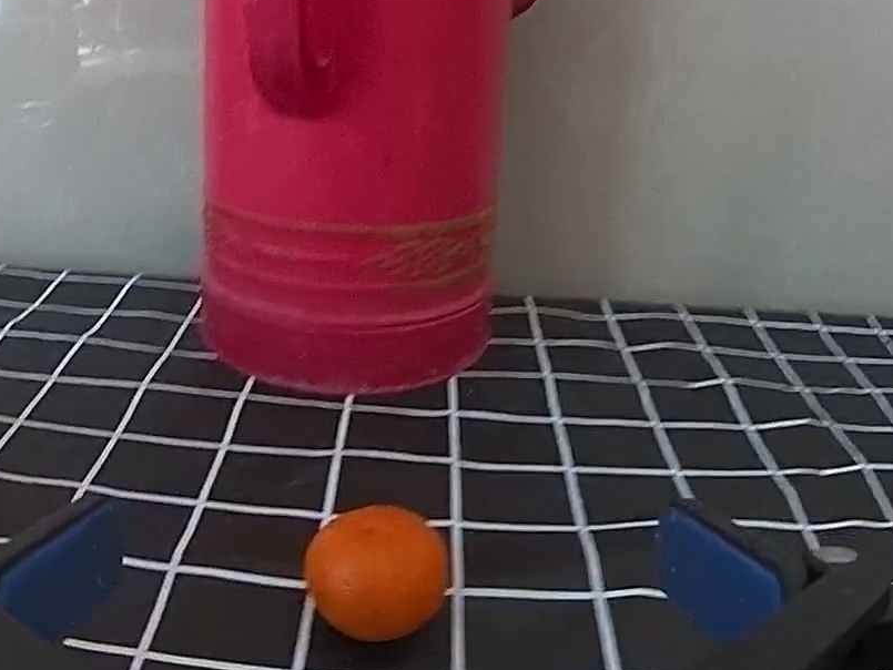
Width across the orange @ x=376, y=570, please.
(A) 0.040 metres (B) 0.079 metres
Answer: (A) 0.040 metres
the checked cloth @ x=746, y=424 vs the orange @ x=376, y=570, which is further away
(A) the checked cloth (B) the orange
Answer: (A) the checked cloth
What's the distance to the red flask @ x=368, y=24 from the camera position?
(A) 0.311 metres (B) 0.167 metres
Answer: (A) 0.311 metres
